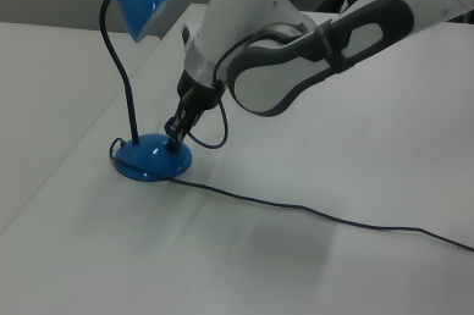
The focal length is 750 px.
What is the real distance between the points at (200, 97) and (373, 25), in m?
0.326
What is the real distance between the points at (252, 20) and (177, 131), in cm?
22.9
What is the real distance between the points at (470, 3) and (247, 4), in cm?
28.6
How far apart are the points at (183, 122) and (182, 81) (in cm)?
7.3
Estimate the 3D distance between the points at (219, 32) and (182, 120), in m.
0.181
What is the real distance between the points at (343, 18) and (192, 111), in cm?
33.7
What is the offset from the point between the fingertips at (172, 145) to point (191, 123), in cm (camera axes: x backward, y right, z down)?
7.7, 2.7, -3.0
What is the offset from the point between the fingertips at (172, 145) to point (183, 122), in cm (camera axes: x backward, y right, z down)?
9.0, 1.5, -3.0
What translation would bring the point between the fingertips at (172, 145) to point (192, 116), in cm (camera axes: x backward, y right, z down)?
8.9, 2.9, -4.1
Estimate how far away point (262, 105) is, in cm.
100.5
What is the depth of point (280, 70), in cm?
97.1
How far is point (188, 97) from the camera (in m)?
1.171
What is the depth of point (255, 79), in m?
0.986
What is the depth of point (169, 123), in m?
1.198
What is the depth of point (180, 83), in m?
1.181
